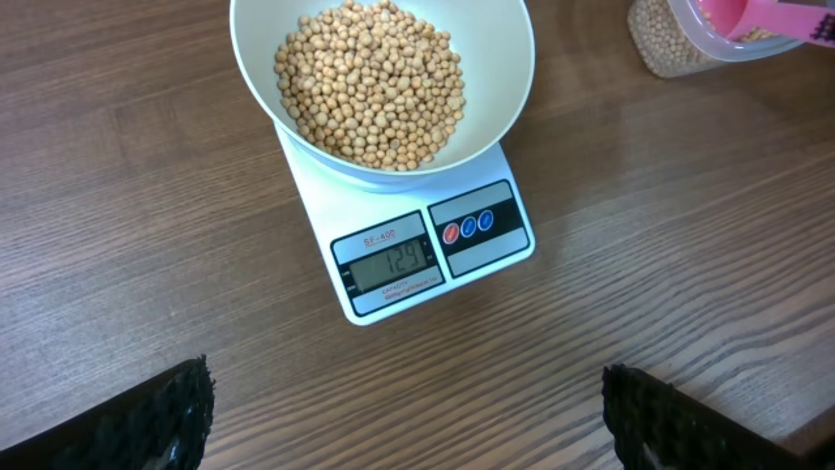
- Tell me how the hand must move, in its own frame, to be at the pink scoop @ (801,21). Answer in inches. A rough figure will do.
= 10 right / 3 up / 10 forward
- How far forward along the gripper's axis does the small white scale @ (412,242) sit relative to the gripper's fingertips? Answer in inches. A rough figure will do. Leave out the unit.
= 8
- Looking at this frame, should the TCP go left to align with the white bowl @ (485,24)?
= No
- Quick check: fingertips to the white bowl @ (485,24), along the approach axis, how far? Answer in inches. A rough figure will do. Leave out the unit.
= 9
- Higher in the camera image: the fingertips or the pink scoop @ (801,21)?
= The pink scoop @ (801,21)
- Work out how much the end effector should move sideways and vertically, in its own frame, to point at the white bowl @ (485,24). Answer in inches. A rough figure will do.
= 2 right / 3 up
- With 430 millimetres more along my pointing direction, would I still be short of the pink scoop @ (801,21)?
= No
